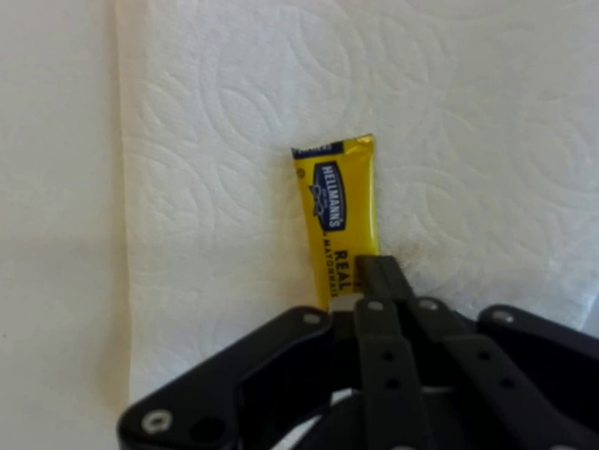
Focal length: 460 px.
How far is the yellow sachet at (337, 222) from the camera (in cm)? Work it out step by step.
True span: about 2.5 cm
Endpoints: (307, 228), (375, 216)
Span in the image = sqrt((375 - 307)^2 + (228 - 216)^2) = 69 px
Depth = focal length * true span / span in the image = 460 * 2.5 / 69 = 16.7 cm
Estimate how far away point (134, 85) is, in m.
0.160
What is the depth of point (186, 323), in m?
0.194
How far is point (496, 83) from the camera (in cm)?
14.6
